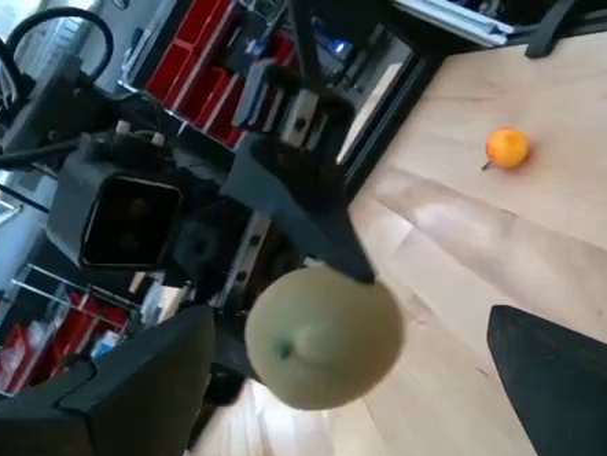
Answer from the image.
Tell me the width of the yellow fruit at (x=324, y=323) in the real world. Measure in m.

approximately 0.053 m

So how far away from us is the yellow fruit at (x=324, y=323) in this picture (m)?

approximately 0.140 m

